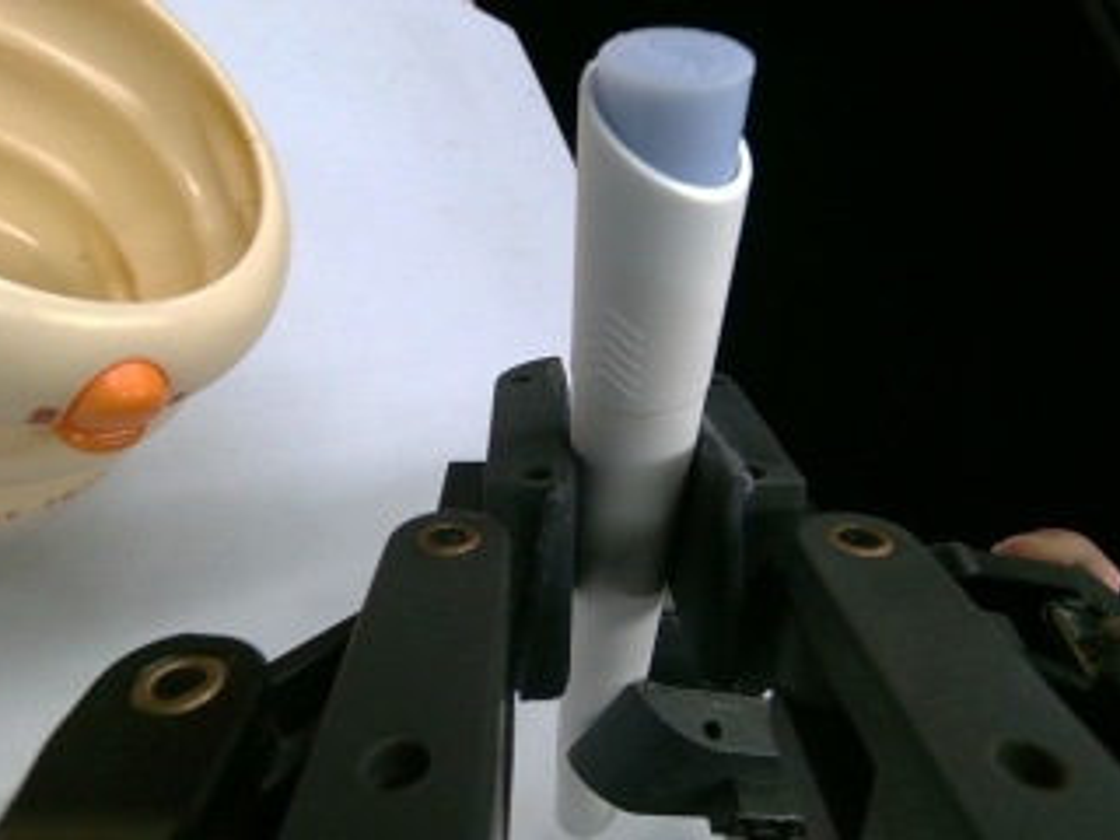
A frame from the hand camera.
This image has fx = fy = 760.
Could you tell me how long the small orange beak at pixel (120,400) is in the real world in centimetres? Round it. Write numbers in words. Two centimetres
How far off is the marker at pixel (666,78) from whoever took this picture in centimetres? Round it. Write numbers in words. Six centimetres
